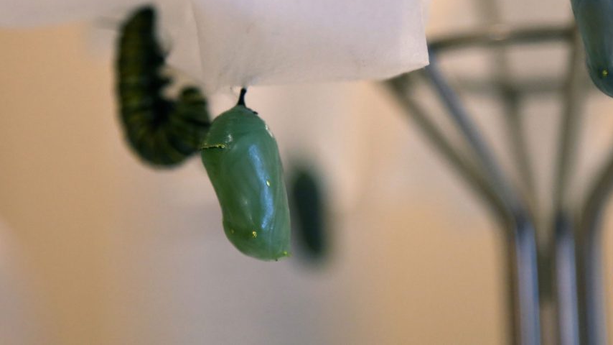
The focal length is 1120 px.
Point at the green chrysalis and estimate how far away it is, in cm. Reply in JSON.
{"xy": [248, 183], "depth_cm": 17.4}
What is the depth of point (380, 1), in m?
0.181
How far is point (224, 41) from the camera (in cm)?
17.9
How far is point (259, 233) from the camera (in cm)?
17.4
